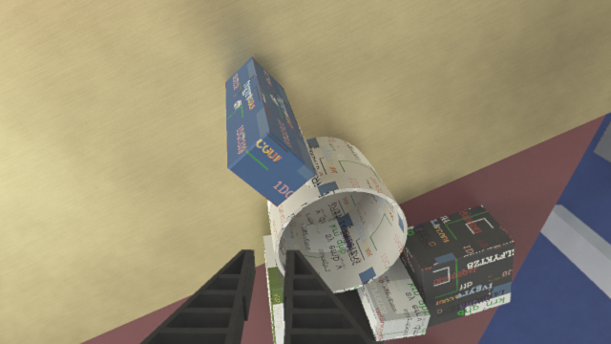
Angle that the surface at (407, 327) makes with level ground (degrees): 0
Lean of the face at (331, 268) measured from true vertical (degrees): 0
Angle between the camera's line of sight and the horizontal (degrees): 57
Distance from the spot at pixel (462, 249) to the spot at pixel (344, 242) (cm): 9.4
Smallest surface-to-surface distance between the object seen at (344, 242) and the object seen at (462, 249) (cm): 4.9
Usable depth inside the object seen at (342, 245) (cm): 6.8
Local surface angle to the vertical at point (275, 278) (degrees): 0
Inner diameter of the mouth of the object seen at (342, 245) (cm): 7.9
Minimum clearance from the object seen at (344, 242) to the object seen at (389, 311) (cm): 4.4
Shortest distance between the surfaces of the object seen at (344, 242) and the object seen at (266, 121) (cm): 0.4
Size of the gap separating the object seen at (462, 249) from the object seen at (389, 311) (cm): 0.5
